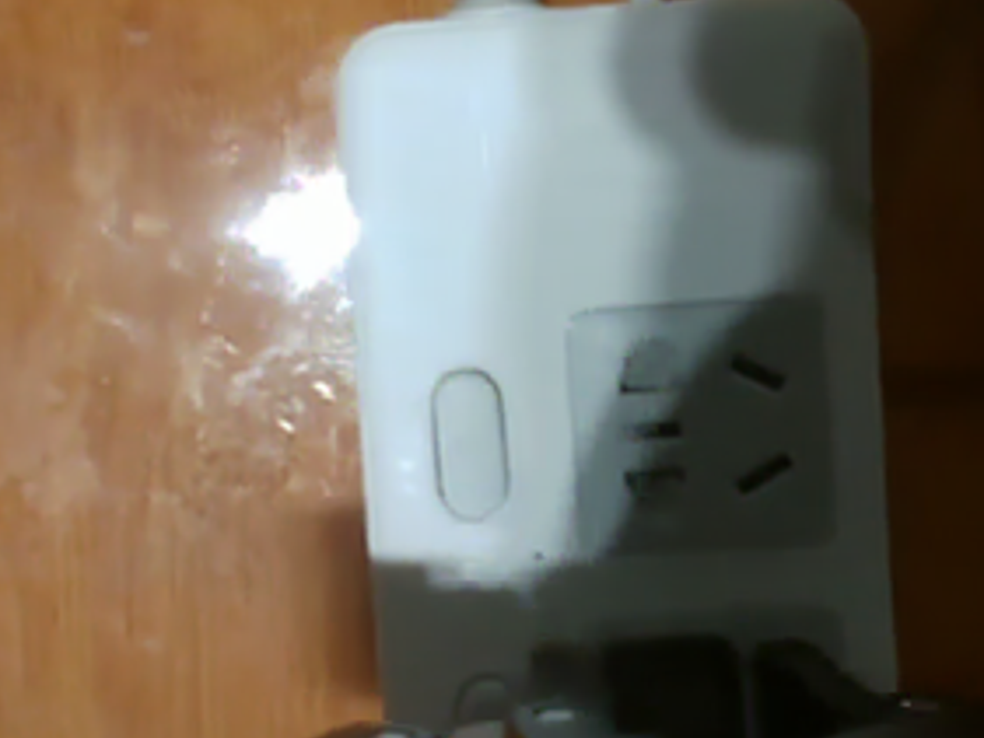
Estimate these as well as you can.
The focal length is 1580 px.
how wide would u say the socket @ (698, 379) is 33 millimeters.
